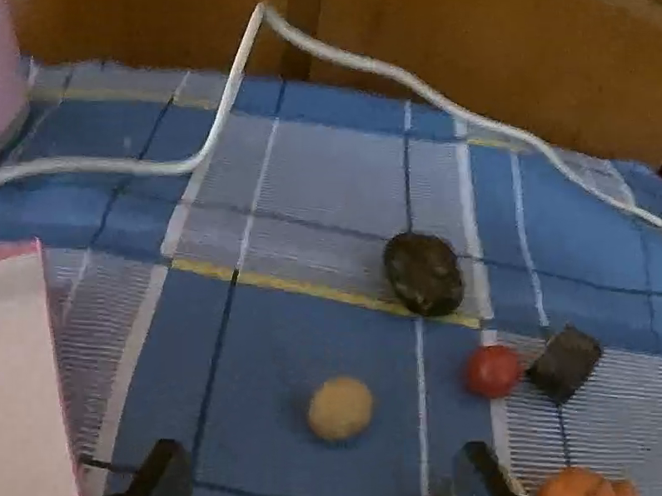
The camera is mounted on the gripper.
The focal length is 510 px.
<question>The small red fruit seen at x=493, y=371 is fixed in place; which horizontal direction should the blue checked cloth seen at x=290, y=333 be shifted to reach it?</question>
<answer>right</answer>
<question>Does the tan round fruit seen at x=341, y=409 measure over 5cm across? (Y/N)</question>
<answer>N</answer>
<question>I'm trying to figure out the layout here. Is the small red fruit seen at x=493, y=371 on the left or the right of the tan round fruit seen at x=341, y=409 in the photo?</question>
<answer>right</answer>
